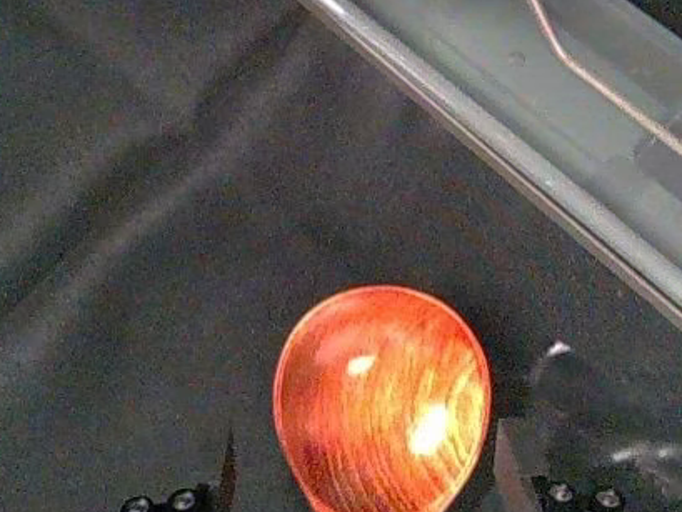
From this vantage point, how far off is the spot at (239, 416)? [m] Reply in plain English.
It's 0.210 m away.

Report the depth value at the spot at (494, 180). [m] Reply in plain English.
Roughly 0.220 m from the viewpoint.

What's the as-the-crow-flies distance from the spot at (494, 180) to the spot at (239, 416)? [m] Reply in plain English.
About 0.113 m.

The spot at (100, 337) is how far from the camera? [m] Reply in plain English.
The depth is 0.216 m.

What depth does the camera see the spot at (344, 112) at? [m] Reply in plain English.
About 0.227 m from the camera.

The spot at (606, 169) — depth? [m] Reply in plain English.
About 0.207 m.

